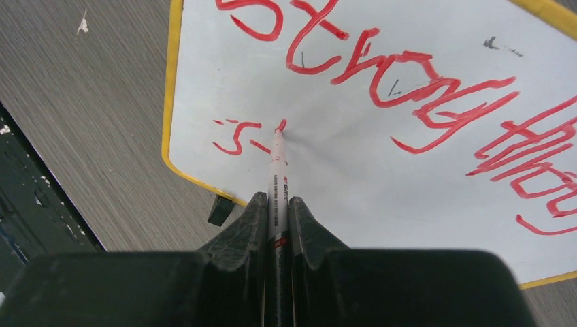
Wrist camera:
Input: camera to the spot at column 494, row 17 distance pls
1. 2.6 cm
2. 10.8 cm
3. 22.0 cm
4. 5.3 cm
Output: 2.
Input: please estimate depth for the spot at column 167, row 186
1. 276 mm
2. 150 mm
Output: 1.
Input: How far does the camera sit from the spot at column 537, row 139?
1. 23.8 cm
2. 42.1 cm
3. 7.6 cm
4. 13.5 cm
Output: 4.
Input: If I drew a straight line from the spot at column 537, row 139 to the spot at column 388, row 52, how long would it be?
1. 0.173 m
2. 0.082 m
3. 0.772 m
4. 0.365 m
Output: 2.
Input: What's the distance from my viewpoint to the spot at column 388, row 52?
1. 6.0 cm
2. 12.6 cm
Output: 2.
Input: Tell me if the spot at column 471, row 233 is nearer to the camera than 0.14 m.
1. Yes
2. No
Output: 2.
